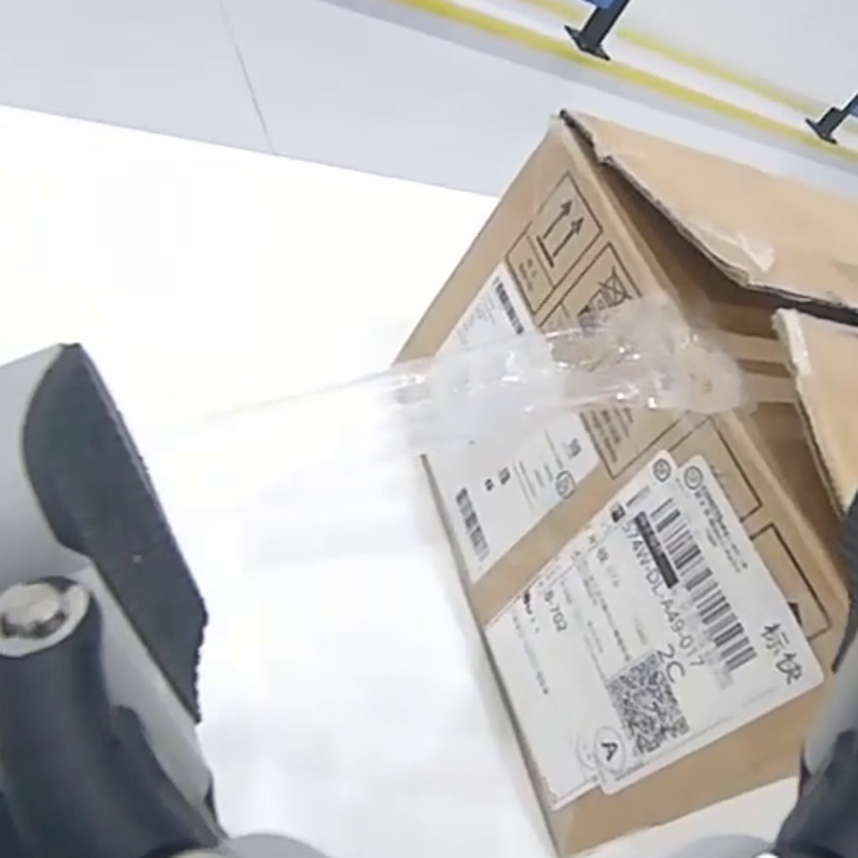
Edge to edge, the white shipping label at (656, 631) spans 0.078 metres.
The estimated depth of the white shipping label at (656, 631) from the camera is 0.267 metres.
